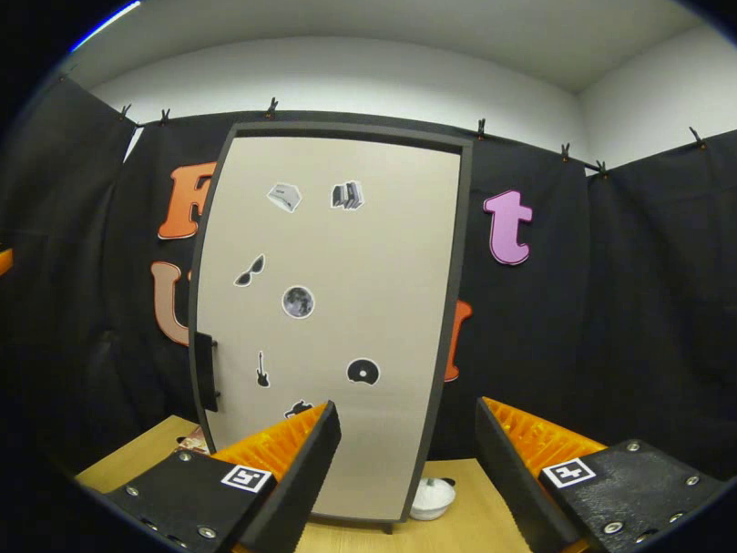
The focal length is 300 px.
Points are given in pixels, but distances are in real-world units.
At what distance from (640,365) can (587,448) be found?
3.007 feet

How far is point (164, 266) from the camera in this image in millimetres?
1004

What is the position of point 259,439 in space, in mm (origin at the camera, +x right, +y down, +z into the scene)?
(-49, 78, 100)

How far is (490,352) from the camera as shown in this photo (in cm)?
97.4

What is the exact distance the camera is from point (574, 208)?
986 mm

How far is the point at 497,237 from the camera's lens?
0.995 m

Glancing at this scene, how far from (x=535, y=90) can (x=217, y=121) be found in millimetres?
2066

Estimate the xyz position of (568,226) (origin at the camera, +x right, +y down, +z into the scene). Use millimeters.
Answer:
(823, -237, 982)

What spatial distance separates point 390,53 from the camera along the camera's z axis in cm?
142.3

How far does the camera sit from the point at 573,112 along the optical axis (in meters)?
1.435

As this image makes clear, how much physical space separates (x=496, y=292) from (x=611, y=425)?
2.330ft

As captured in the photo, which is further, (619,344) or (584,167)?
(584,167)

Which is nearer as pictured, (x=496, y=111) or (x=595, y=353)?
(x=595, y=353)

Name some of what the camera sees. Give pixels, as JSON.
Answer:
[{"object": "cabinet door", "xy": [328, 319]}]

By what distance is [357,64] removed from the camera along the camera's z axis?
1.421 meters

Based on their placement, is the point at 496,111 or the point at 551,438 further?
the point at 496,111

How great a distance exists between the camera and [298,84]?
1393 millimetres

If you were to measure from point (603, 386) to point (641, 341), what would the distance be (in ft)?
0.765
